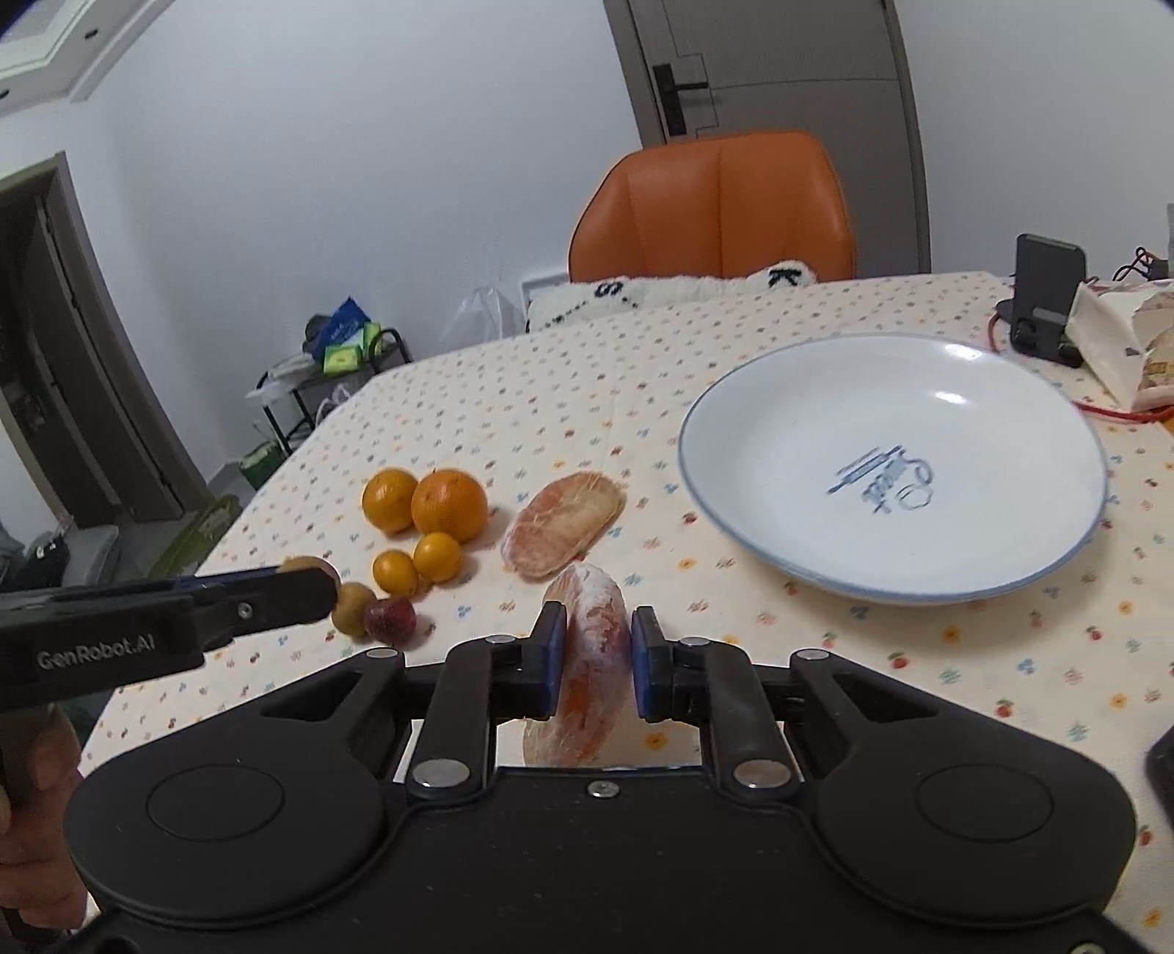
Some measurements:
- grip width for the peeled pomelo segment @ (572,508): 3.5 centimetres.
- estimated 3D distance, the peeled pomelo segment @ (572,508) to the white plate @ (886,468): 16.0 centimetres.
